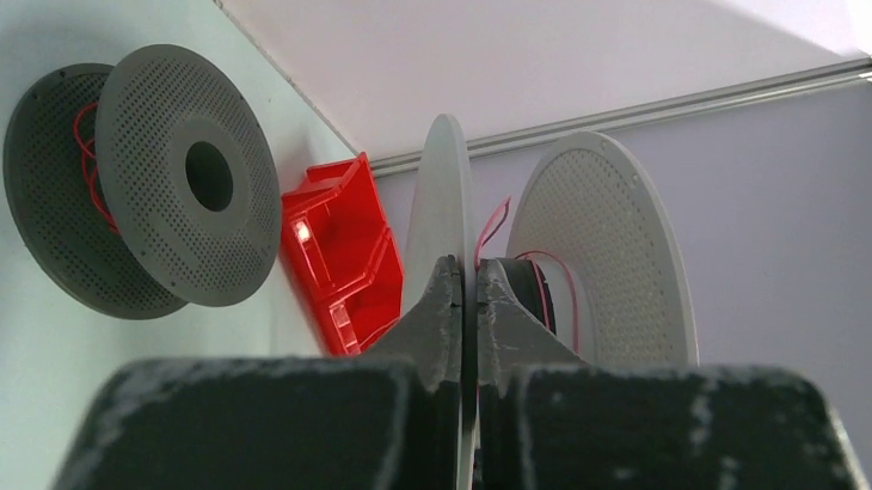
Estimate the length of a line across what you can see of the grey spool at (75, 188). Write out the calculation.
Actual span ≈ 16.5 cm
Edges: (42, 78), (115, 316)
Span in pixels = sqrt((115 - 42)^2 + (316 - 78)^2) = 249 px
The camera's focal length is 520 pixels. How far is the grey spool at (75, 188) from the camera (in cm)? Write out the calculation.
Depth = focal length * actual span / span in pixels = 520 * 16.5 / 249 = 34.5 cm
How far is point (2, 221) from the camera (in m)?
0.296
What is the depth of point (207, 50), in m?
0.528
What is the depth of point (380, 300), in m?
0.783
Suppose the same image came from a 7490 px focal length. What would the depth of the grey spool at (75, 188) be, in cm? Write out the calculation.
Depth = focal length * actual span / span in pixels = 7490 * 16.5 / 249 = 496.3 cm
